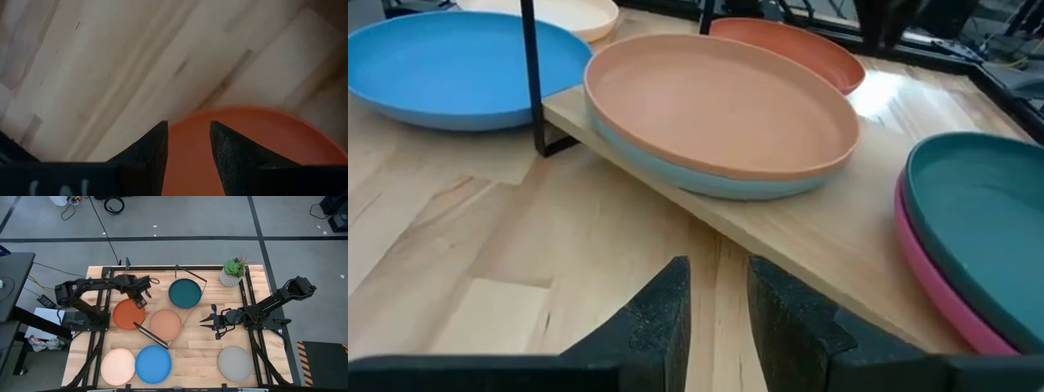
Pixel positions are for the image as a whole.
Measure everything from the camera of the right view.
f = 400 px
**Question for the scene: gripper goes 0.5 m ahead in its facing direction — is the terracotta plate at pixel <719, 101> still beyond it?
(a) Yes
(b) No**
b

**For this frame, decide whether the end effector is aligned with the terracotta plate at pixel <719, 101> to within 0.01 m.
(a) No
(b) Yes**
a

